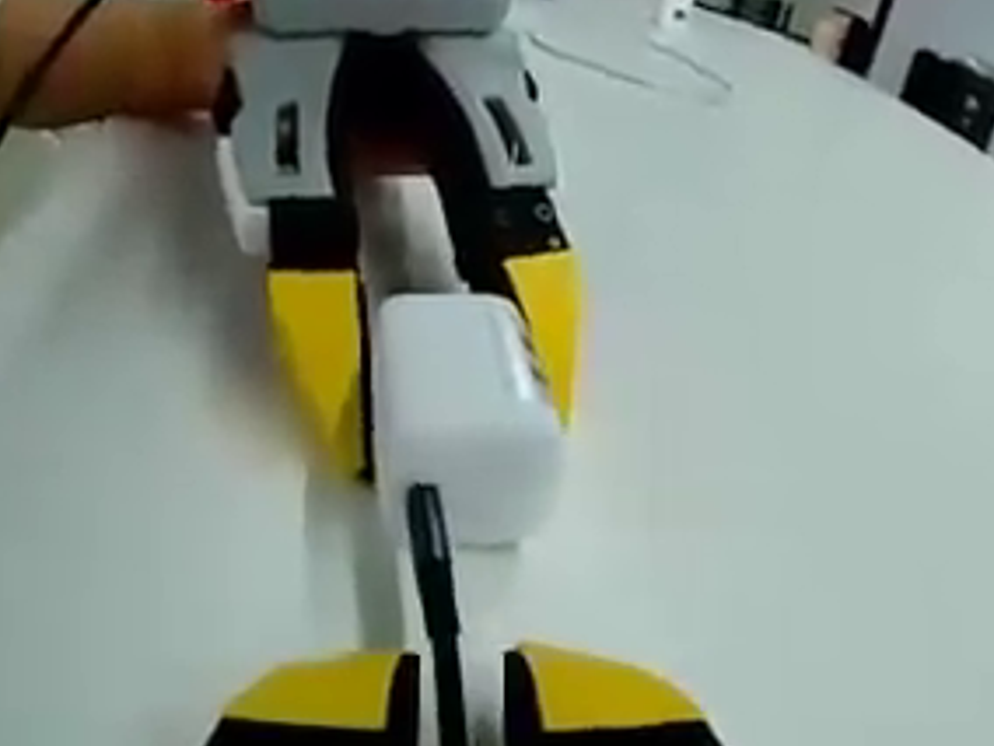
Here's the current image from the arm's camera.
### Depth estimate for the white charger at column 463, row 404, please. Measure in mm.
144 millimeters from the camera.

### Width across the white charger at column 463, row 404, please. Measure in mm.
36 millimeters, roughly.

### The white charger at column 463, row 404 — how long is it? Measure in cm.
It comes to about 5.5 centimeters.

